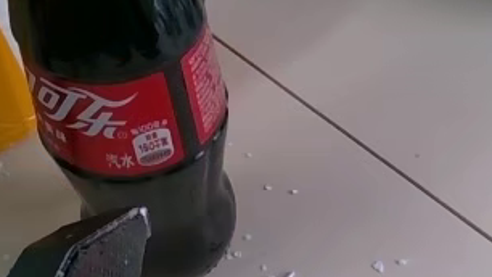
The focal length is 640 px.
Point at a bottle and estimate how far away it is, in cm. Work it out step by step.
Location: (106, 8)
Edges: (24, 61), (205, 16)
Size in the image = √((205 − 24)² + (61 − 16)²) = 187 px
Physical size ≈ 4.8 cm
Distance = focal length × physical size / size in the image = 640 × 4.8 / 187 = 16.4 cm
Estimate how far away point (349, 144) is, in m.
0.283
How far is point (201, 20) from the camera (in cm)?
17.1
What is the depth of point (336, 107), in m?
0.294
